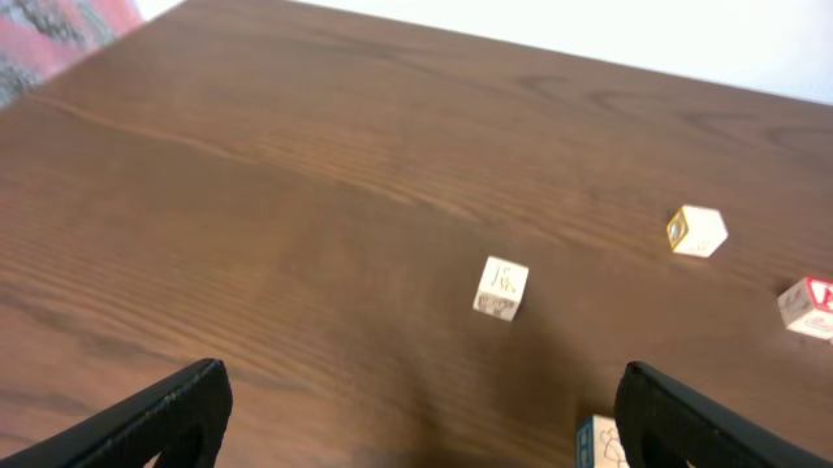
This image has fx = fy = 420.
**How far do the fingertips need to slide left or right to match up with the red-faced cube at pixel (805, 303)?
Options: left: 284 millimeters | right: 284 millimeters**
right: 284 millimeters

**Would the hand remain short of the red-faced cube at pixel (805, 303) following a 500 millimeters forward move along its axis?
Options: Yes | No**
No

